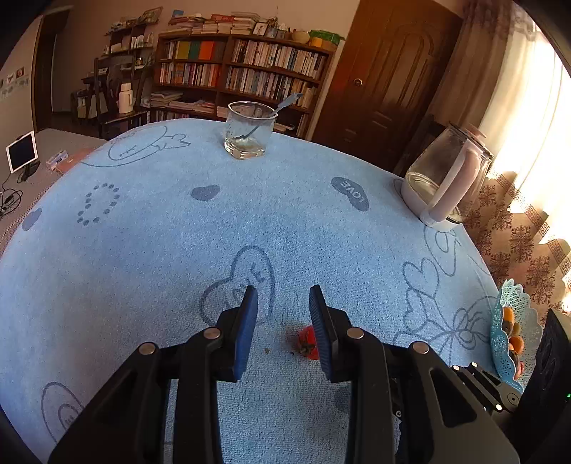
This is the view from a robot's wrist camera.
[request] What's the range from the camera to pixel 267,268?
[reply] It's roughly 19.3 centimeters from the lens.
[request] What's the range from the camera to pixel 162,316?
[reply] It's roughly 13.7 centimeters from the lens.
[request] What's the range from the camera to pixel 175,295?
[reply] It's roughly 15.2 centimeters from the lens.
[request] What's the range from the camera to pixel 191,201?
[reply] It's roughly 22.1 centimeters from the lens.
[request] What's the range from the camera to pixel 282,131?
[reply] It's roughly 167.6 centimeters from the lens.
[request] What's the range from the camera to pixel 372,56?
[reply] It's roughly 121.6 centimeters from the lens.
